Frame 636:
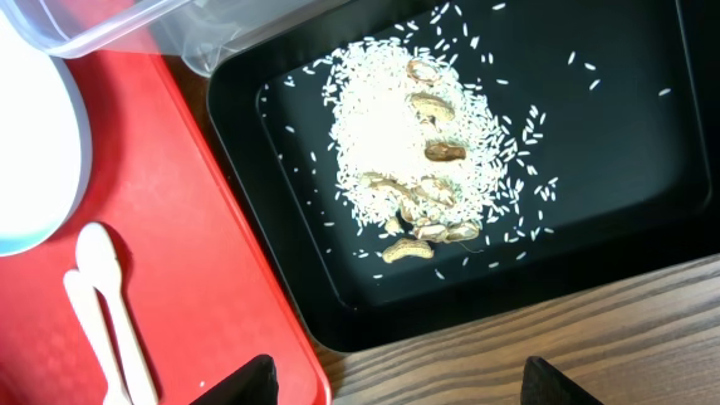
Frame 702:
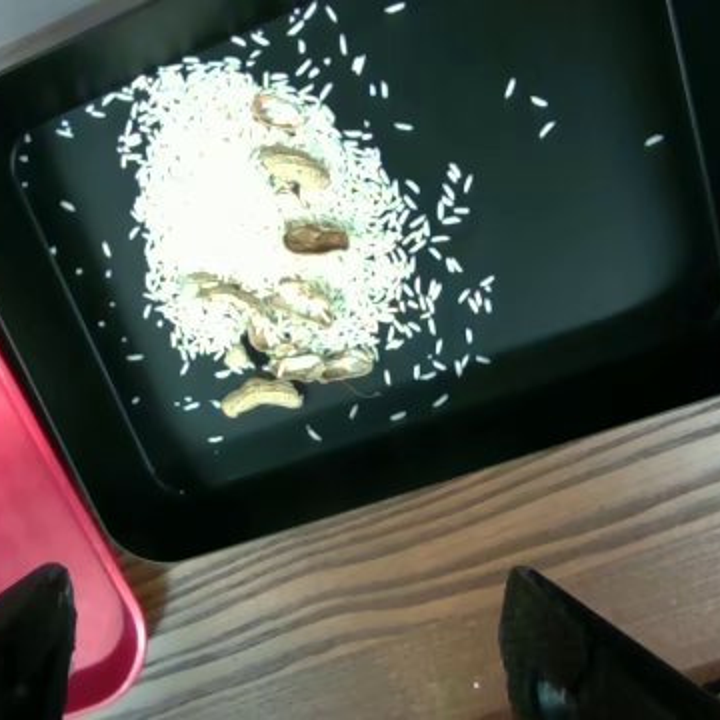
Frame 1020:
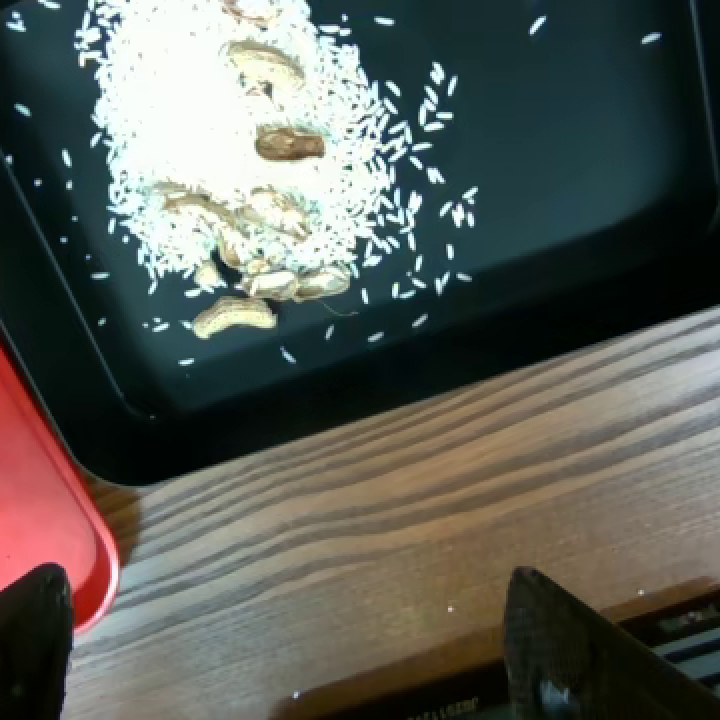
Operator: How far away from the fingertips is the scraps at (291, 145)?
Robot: 17.4 centimeters.
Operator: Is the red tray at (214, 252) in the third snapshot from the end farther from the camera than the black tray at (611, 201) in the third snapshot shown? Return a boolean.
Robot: True
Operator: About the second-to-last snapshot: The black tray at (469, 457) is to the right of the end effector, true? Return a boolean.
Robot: True
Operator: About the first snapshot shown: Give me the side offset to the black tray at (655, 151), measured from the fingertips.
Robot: Right by 15.0 centimeters.
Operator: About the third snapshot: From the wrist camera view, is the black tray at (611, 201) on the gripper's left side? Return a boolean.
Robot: False
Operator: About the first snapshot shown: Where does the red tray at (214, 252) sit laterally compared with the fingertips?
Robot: Left by 13.3 centimeters.
